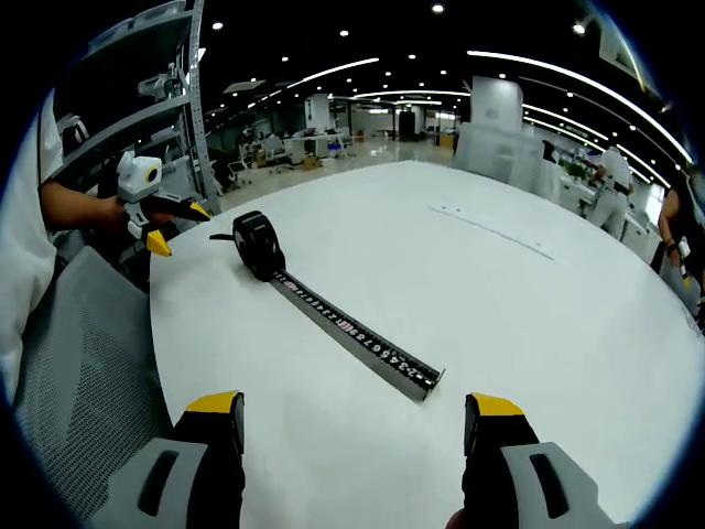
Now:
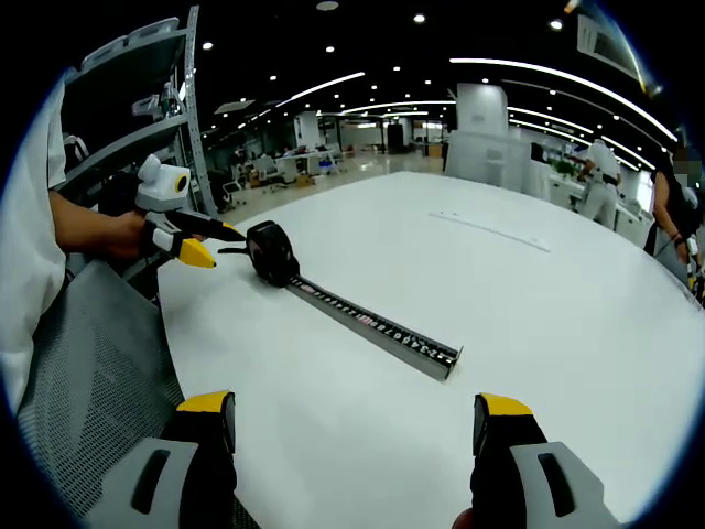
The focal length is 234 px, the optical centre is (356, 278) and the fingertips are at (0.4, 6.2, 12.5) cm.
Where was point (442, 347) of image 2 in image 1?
[423, 367]
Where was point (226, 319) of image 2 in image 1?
[210, 310]
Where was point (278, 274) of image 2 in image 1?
[262, 268]
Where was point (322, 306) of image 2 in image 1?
[303, 307]
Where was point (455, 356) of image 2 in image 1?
[436, 377]
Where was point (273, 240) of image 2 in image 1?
[258, 233]
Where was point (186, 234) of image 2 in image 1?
[153, 226]
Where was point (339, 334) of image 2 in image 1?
[319, 338]
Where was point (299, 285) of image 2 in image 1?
[282, 281]
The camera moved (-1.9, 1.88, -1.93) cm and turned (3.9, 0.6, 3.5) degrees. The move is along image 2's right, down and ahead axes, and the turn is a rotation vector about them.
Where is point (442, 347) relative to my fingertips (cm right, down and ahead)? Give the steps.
Match in image 1: (423, 367)
Lens distortion: small
Without the rotation = (423, 367) rotated by (-3.9, -0.6, -3.5) degrees = (428, 381)
Shift in y = 381 - 347 = 34 px
Pixels from centre = 381 - 278 = 103 px
Depth = (focal length · move down - pixels from centre · move ahead) / shift = (234 · 1.88 - 103 · (-1.93)) / 34 = (439.92 - (-198.79)) / 34 = 638.71 / 34 = 18.8 cm
Right of the camera ≈ 7.6 cm
Down from the camera ≈ 6.1 cm
From the fingertips = (right, down, depth) - fingertips = (7.6, 6.1, 18.8) - (0.4, 6.2, 12.5) = (7.2, -0.1, 6.3) cm
Between the fingers? no
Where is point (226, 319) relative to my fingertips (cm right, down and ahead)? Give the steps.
Match in image 1: (210, 310)
Lens distortion: too large to triangulate
Depth ≈ 26.0 cm
Right of the camera ≈ -16.4 cm
Down from the camera ≈ 5.1 cm
From the fingertips = (right, down, depth) - fingertips = (-16.4, 5.1, 26.0) - (0.4, 6.2, 12.5) = (-16.8, -1.1, 13.5) cm
Between the fingers? no
